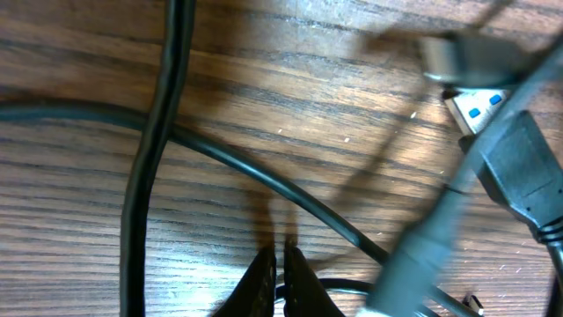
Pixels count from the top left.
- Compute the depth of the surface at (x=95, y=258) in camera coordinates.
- 8.2 centimeters from the camera.
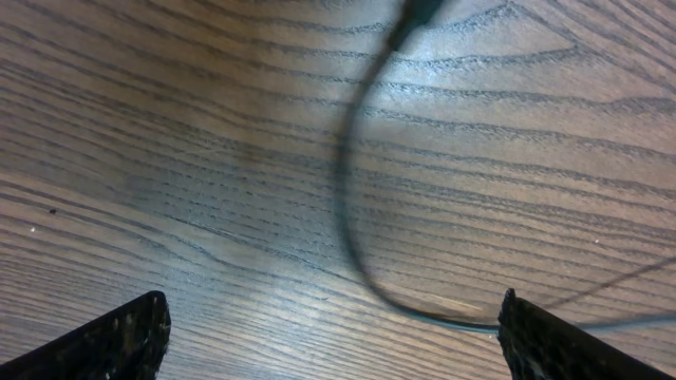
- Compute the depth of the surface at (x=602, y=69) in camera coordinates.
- 13.0 centimeters from the camera.
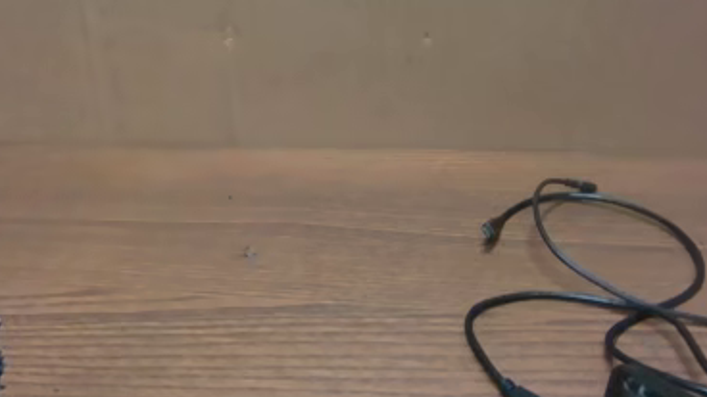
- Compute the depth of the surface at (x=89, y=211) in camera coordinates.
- 52.5 centimeters from the camera.
